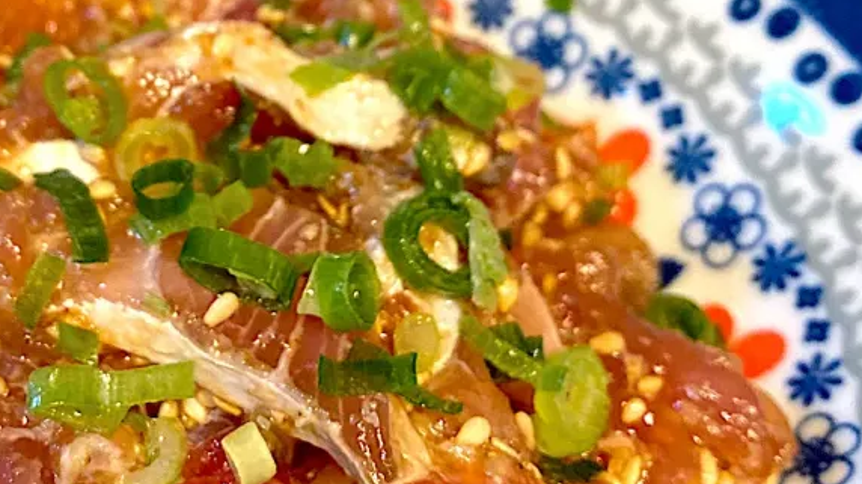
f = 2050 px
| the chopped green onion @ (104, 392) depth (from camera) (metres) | 0.194 |
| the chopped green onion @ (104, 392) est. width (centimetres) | 0.6 |
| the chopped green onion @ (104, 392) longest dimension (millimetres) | 16 |
